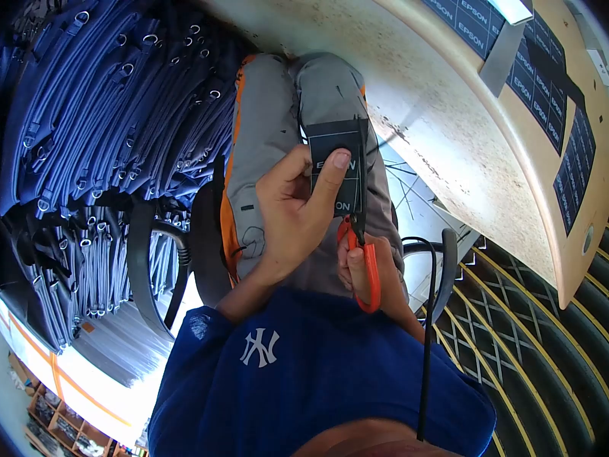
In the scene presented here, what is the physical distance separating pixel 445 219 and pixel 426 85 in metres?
0.886

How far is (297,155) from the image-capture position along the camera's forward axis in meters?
0.172

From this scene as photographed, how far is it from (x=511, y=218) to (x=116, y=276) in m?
0.994

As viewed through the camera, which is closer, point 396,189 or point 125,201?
point 125,201

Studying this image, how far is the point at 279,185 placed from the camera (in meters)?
0.179

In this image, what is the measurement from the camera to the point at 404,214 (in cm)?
94.5

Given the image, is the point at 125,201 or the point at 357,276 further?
the point at 125,201

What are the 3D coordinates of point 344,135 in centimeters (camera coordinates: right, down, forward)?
(3.1, -7.1, 16.7)

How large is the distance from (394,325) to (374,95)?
1.450ft

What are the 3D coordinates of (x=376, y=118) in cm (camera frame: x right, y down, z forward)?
(18.8, -28.8, 54.4)

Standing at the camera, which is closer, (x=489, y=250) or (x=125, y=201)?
(x=125, y=201)

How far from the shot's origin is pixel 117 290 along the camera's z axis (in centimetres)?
53.0

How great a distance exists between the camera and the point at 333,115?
0.340 metres

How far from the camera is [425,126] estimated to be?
377 millimetres

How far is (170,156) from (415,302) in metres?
1.257

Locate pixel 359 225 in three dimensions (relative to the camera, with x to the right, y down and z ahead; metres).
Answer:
(0.052, -0.003, 0.217)

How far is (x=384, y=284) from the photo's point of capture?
247 millimetres

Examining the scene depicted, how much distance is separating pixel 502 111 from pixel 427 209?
88.8 centimetres

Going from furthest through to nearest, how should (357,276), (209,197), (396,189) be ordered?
1. (396,189)
2. (209,197)
3. (357,276)

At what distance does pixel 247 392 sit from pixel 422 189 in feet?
3.237

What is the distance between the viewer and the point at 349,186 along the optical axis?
19.1 centimetres

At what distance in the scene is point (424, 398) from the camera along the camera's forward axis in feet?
0.411

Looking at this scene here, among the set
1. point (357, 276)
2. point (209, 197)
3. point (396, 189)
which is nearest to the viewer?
point (357, 276)
